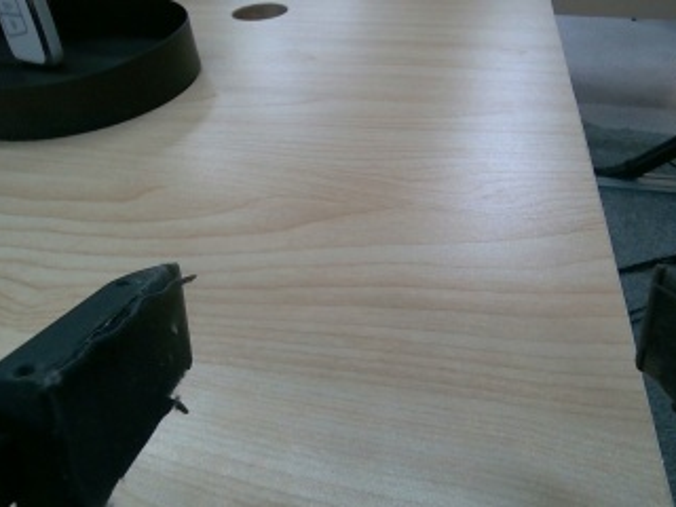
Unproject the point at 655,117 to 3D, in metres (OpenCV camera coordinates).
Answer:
(1.004, -0.432, 1.365)

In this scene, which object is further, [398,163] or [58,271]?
[398,163]

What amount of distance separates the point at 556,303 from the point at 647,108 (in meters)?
1.636

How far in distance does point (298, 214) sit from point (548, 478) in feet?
0.432

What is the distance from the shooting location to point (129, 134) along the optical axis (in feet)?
0.857

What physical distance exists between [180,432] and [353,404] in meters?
0.049

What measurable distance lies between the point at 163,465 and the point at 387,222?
11.4 centimetres

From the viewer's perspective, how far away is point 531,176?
0.659 feet

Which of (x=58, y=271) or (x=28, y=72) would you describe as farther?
(x=28, y=72)

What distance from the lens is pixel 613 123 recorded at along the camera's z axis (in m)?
1.352

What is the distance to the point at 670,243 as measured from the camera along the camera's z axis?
3.255 feet

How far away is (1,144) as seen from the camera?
26.4cm

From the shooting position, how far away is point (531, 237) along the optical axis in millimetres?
173

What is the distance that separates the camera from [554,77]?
0.887 ft

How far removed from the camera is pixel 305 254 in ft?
0.584

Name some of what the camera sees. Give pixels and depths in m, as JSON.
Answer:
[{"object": "tray", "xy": [87, 96], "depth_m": 0.254}]

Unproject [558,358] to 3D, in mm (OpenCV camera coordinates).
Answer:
(67, 32, 134)

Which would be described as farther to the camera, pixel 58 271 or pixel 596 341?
pixel 58 271
